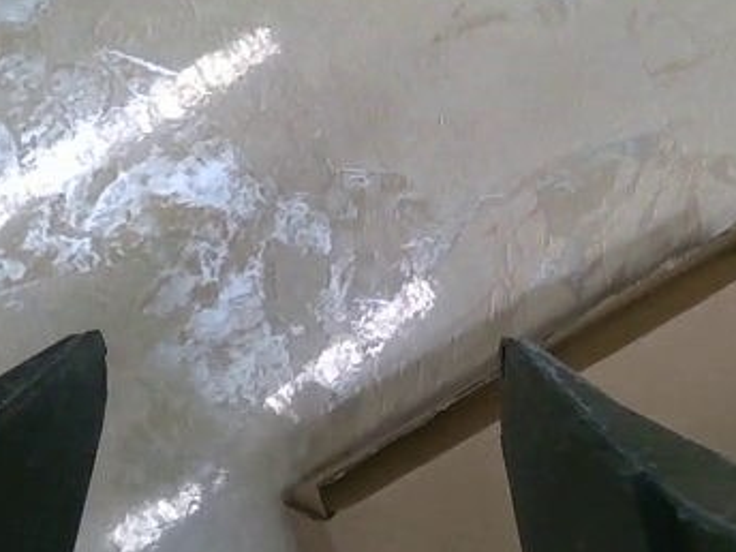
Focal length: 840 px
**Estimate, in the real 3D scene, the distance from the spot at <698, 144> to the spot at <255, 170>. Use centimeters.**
About 18.2 centimeters

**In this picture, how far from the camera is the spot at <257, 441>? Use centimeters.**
About 24.4 centimeters

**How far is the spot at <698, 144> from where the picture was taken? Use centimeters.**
About 32.6 centimeters

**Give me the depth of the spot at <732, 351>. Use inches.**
About 11.1 inches

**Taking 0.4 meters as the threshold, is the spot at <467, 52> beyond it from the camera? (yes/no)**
No

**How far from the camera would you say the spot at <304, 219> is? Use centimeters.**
About 25.4 centimeters

